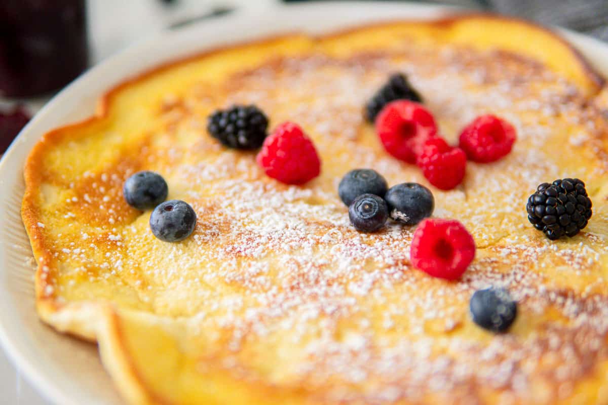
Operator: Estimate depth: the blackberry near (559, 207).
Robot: 10.6 inches.
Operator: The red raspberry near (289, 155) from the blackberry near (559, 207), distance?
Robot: 3.5 inches.
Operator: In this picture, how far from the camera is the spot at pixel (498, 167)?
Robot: 12.1 inches.
